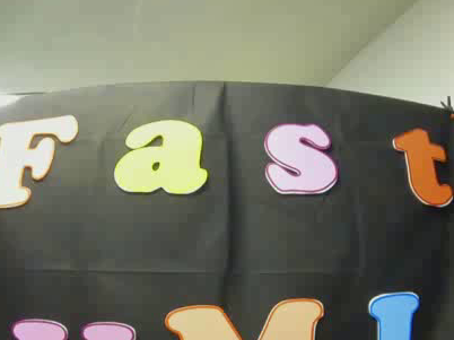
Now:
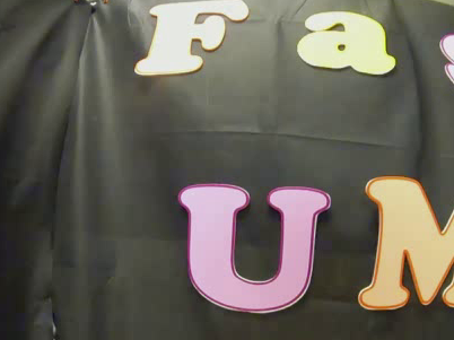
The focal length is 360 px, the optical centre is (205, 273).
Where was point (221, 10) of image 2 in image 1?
[54, 130]
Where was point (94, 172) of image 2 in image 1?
out of view
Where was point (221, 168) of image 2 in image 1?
[45, 304]
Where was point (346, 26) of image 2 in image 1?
[164, 139]
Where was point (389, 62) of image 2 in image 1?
[200, 177]
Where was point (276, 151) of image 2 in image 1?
[88, 288]
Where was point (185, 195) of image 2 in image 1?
[17, 330]
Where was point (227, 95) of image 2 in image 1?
[48, 230]
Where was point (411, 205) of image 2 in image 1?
[214, 331]
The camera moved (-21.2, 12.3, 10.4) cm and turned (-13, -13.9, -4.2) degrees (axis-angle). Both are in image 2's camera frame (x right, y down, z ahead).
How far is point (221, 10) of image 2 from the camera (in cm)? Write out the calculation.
Same point in image 1: (54, 130)
Lens distortion: too large to triangulate
Estimated depth ≈ 69.2 cm
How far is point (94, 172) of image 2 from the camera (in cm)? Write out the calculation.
Same point in image 1: out of view, so can't triangulate
Estimated depth ≈ 80.3 cm
